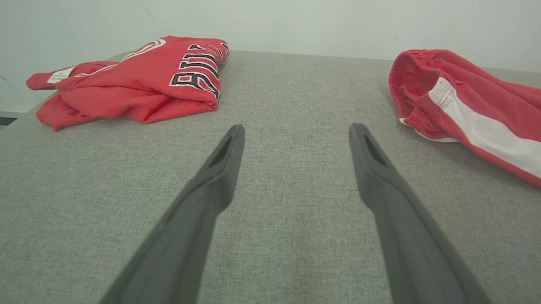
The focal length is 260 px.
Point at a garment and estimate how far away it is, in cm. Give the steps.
Location: (156, 87)
Edge pixels: (46, 102), (217, 67)
Span in the image = √((217 − 46)² + (102 − 67)²) = 175 px
Real span ≈ 20.0 cm
Distance from the camera = focal length × real span ÷ span in the image = 260 × 20.0 ÷ 175 = 29.7 cm
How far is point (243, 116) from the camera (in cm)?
29.1
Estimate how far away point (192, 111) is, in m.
0.287
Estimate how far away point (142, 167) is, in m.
0.230
